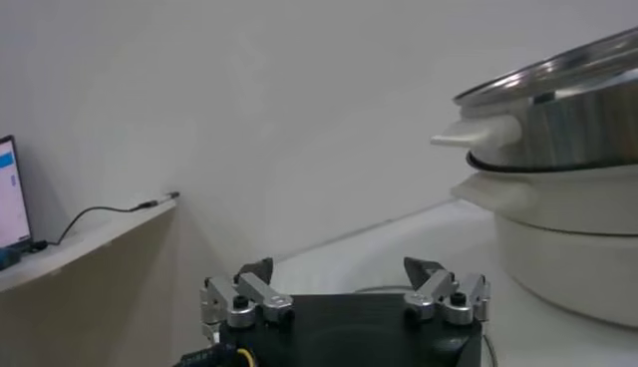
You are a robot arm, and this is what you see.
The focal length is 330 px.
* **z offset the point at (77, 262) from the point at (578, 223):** 19.8 in
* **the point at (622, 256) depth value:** 9.6 in
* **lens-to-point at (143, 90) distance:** 26.6 in
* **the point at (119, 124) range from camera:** 27.2 in
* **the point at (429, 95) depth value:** 25.5 in
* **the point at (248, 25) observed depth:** 25.1 in
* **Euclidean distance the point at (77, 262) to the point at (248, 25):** 26.3 in
